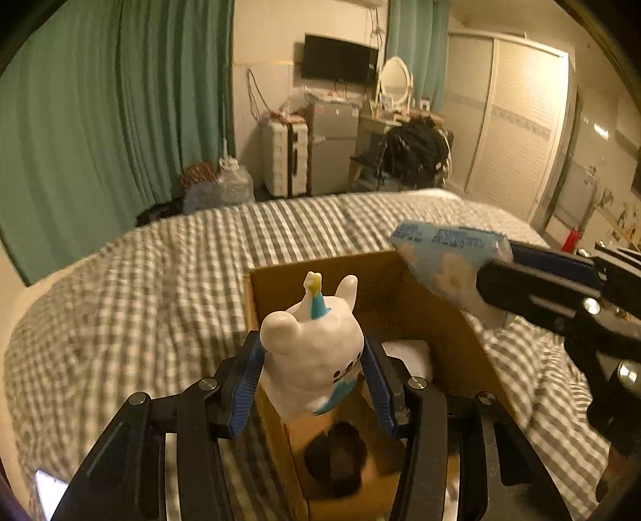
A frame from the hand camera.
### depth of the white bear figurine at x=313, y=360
9.1 centimeters.

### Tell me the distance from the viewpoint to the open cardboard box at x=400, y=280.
28.9 centimeters.

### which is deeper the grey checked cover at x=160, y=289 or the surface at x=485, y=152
The surface at x=485, y=152.

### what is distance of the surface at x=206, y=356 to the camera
23.7 centimeters.

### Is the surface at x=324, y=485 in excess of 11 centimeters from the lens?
Yes.

